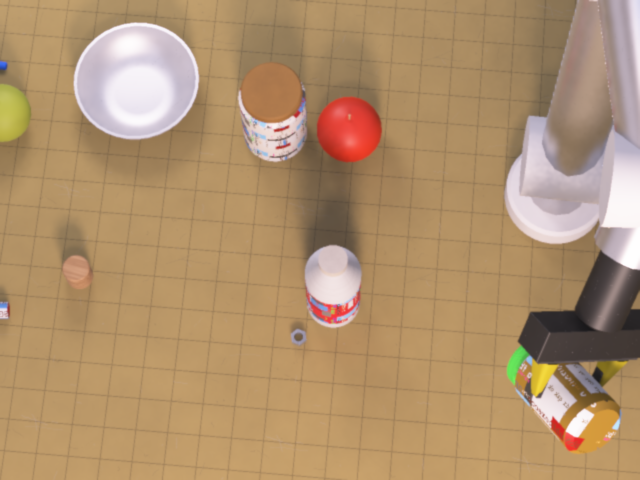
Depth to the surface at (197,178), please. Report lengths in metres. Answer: Approx. 1.94 meters.
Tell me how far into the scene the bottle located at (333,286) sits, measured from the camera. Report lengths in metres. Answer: Approx. 1.77 meters.
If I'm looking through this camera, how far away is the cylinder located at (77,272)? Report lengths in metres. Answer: Approx. 1.88 meters.
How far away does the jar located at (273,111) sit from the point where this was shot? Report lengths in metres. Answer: Approx. 1.83 meters.
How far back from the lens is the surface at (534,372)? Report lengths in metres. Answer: Approx. 1.56 meters.
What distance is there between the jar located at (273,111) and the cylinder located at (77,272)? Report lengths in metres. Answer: Approx. 0.28 meters.
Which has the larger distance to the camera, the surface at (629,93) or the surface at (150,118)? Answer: The surface at (150,118).
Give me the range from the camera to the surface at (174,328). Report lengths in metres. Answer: Approx. 1.89 meters.
